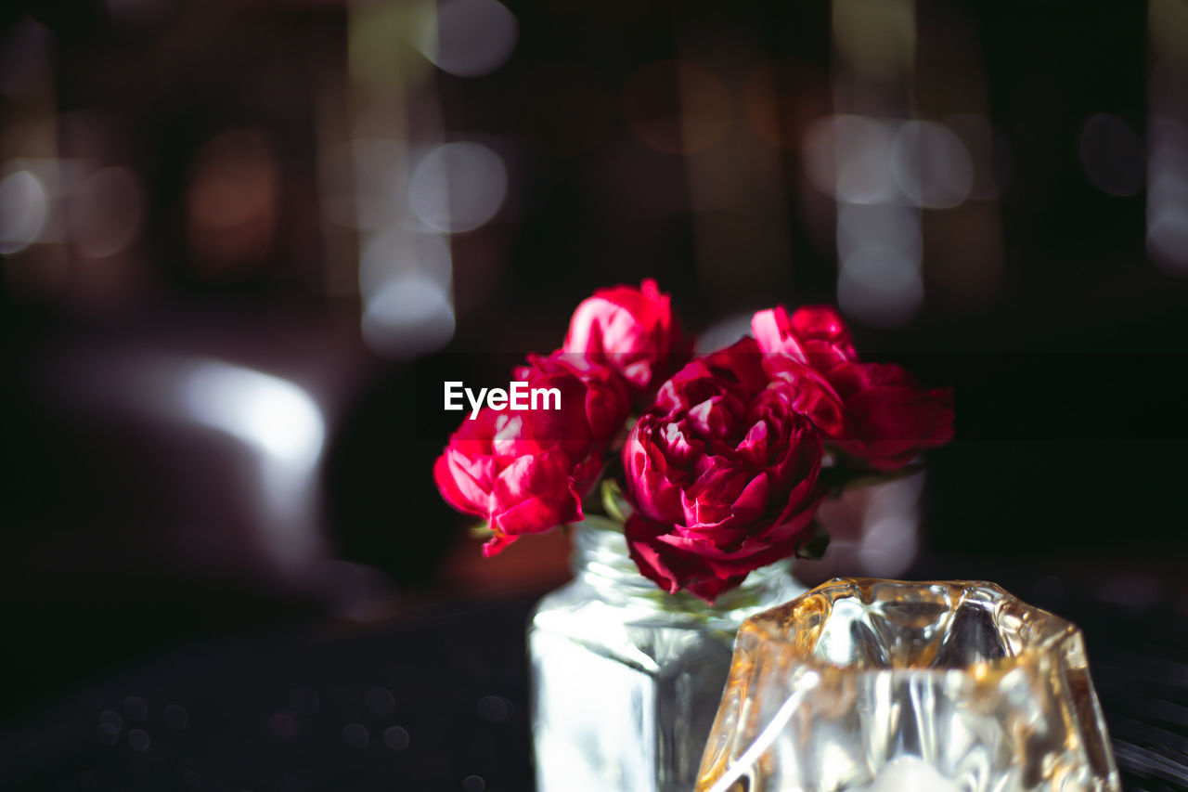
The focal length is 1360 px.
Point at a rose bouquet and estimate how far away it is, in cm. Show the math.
Pixel: (690, 436)
Edges: (437, 461), (950, 411)
Size in the image = √((950 - 437)² + (461 - 411)²) = 515 px
Real size ≈ 12.5 cm
Distance = focal length · real size / size in the image = 1360 · 12.5 / 515 = 33.0 cm
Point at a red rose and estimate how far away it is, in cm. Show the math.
Pixel: (720, 474)
Edges: (691, 591), (754, 342)
Size in the image = √((754 - 691)² + (591 - 342)²) = 257 px
Real size ≈ 6.0 cm
Distance = focal length · real size / size in the image = 1360 · 6.0 / 257 = 31.8 cm
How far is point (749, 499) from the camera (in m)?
0.312
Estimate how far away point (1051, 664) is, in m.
0.289
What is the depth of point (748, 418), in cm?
32.5
